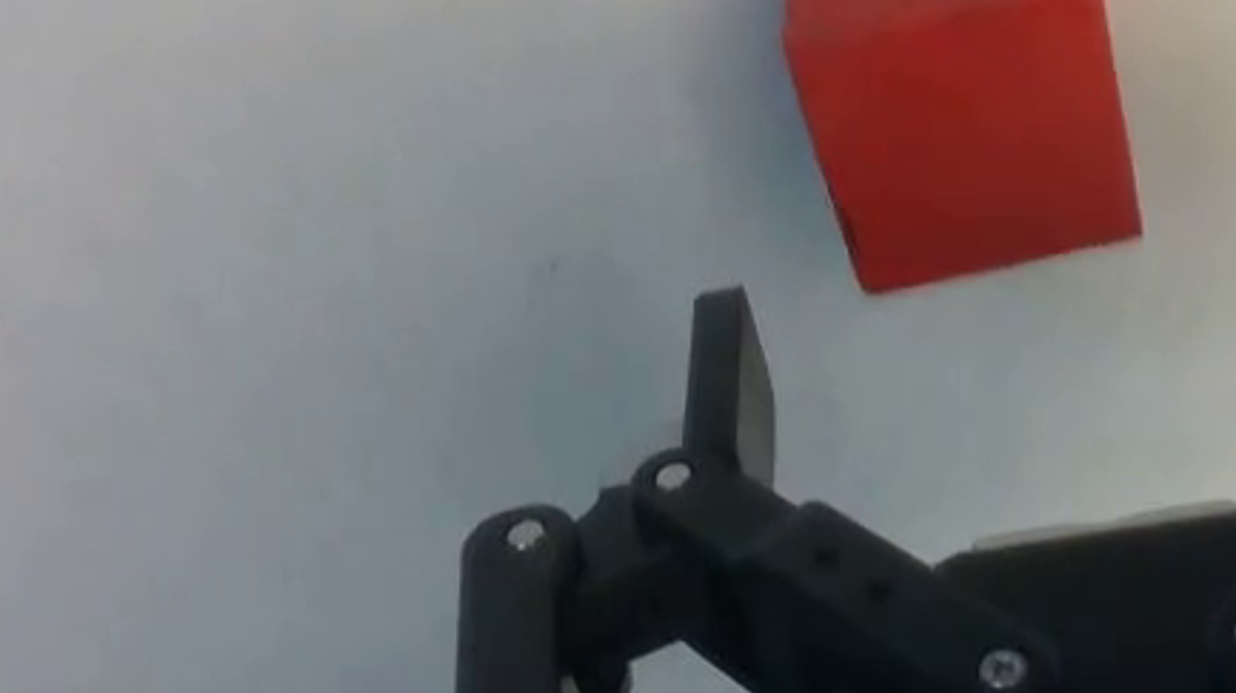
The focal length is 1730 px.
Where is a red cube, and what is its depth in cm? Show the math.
Pixel: (946, 24)
Edges: (799, 101), (1106, 35)
Size in the image = √((1106 - 799)² + (101 - 35)²) = 314 px
Physical size ≈ 4.8 cm
Distance from the camera = focal length · physical size / size in the image = 1730 · 4.8 / 314 = 26.4 cm
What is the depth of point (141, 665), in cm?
43.1
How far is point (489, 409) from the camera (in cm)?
37.6
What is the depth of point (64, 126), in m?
0.330
